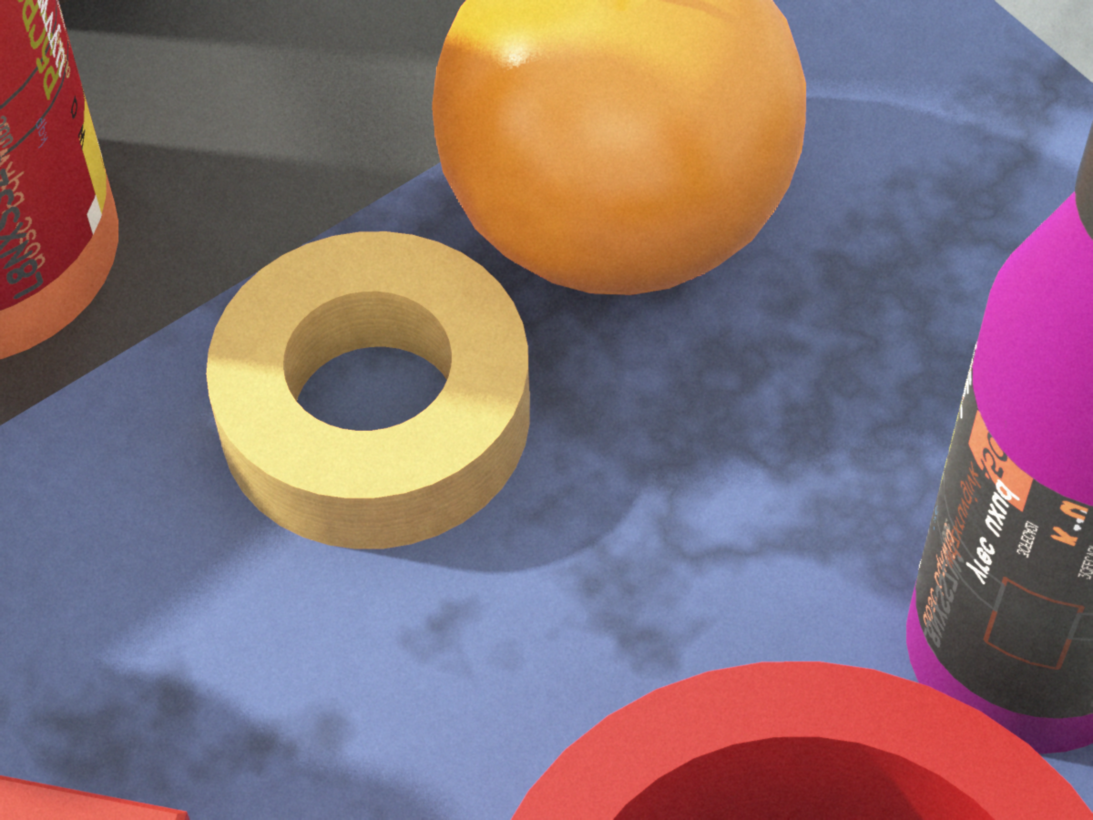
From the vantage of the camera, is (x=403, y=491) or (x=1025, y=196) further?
(x=1025, y=196)

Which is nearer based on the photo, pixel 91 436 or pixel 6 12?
pixel 6 12

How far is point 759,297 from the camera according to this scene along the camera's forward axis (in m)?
0.461

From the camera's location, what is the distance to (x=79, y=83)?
1.435 ft

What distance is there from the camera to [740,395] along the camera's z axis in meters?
0.448

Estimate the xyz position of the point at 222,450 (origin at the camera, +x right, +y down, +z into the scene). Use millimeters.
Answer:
(-63, 8, 443)

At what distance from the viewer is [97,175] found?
451 millimetres

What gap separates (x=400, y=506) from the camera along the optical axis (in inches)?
16.49

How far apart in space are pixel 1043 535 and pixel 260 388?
15.5cm

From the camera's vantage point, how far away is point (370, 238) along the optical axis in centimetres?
44.7

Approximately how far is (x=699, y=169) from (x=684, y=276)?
0.028 meters

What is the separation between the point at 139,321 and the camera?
1.511ft

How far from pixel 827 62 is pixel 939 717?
0.606ft

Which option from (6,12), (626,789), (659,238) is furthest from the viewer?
(659,238)

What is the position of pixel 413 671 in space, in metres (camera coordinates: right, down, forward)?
(-0.024, 0.048, 0.417)

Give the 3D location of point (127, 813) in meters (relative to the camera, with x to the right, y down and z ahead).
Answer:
(-0.067, 0.065, 0.366)

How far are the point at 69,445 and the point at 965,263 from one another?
0.184 meters

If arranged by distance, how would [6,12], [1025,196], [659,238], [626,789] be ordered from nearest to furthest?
[626,789], [6,12], [659,238], [1025,196]

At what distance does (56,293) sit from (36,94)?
52 mm

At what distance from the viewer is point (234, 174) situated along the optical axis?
48.1 centimetres

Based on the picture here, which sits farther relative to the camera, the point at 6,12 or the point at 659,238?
the point at 659,238

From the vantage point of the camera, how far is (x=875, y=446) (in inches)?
17.38

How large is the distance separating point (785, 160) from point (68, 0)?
17.6 centimetres
